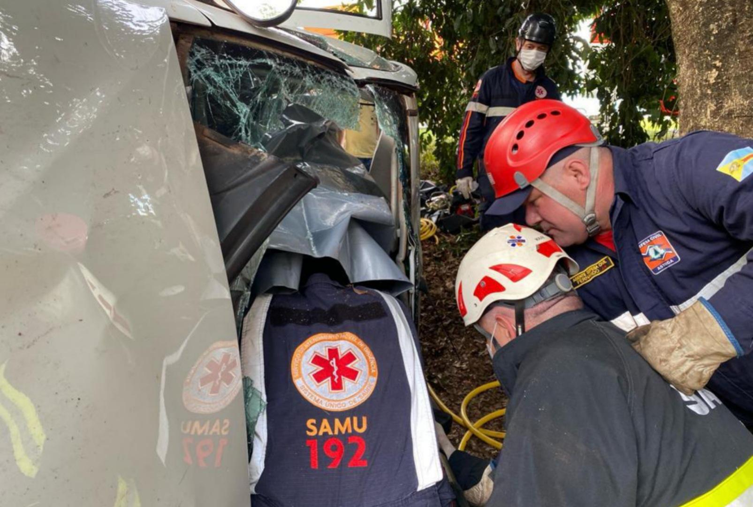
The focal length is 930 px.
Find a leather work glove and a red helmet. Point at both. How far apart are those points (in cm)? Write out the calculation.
Leather work glove: pixel (686, 346), depth: about 194.5 cm
Red helmet: pixel (533, 142), depth: about 237.3 cm
Offset across the image: about 53.5 cm
Depth offset = 237.3 - 194.5 = 42.8 cm
Total distance = sqrt(offset across the image^2 + depth offset^2) = sqrt(53.5^2 + 42.8^2) = 68.5 cm
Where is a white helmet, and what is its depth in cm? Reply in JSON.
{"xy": [510, 270], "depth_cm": 203.5}
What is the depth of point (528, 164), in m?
2.38
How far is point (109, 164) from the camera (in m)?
1.44
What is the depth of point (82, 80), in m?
1.43
